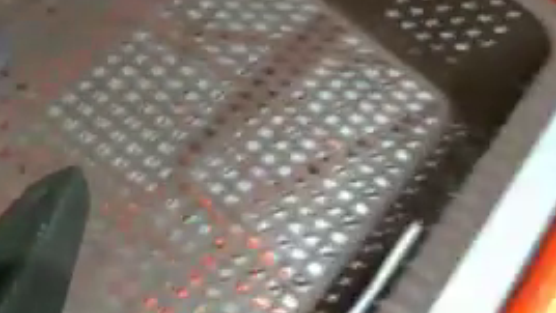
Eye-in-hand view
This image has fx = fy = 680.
Depth-wise, the surface at (395, 108) exceeds the surface at (19, 162) by 67 millimeters.
The direct distance between the surface at (469, 183) and the surface at (19, 162) works out to 218 millimeters.
Looking at the surface at (335, 197) and the surface at (469, 183), what sits nearer the lens is the surface at (469, 183).
Measured in 3D, the distance from the surface at (395, 108) to the surface at (380, 185) is 55 millimeters.
The 3D distance between the surface at (279, 5) and the surface at (335, 197) comes to 130 millimeters.
From where the picture was taken, the surface at (380, 185) is about 381 millimeters away.
From the viewpoint of this photo, the surface at (158, 86) is 381 millimeters away.
Relative to the camera, the surface at (279, 5) sits at a depth of 425 millimeters.
